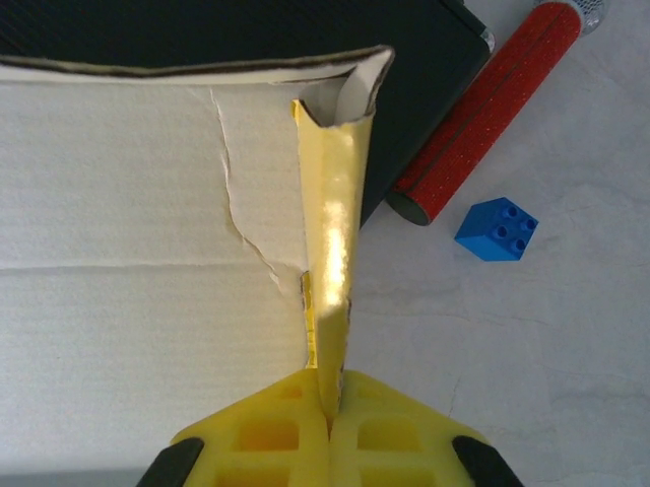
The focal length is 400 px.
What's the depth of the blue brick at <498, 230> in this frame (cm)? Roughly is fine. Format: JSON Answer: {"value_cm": 26}
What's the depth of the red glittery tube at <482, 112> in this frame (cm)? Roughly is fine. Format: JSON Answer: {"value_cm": 27}
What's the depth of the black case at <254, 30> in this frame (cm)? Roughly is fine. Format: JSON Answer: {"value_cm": 21}
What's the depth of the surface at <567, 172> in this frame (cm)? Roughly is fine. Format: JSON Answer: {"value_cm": 32}
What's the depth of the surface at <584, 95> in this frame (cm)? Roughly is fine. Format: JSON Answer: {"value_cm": 33}
